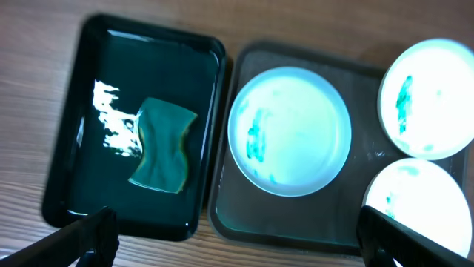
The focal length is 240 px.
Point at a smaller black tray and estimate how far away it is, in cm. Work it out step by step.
Position in the image: (308, 222)
Opposite edges: (295, 247), (329, 55)
Apparent size = √((329 - 295)² + (247 - 55)²) = 195 px
Physical size ≈ 30.5 cm
Distance = focal length · physical size / apparent size = 240 · 30.5 / 195 = 37.5 cm
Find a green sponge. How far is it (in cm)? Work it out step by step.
Position in the image: (165, 119)
Opposite edges: (156, 190), (169, 103)
Apparent size = √((169 - 156)² + (190 - 103)²) = 88 px
Physical size ≈ 11.5 cm
Distance = focal length · physical size / apparent size = 240 · 11.5 / 88 = 31.4 cm
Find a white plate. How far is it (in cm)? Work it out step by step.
Position in the image: (290, 121)
Opposite edges: (289, 67), (289, 196)
Apparent size = 196 - 67 = 129 px
Physical size ≈ 19.2 cm
Distance = focal length · physical size / apparent size = 240 · 19.2 / 129 = 35.7 cm
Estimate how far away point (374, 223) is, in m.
0.083
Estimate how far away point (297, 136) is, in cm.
37.1
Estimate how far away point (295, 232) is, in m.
0.364
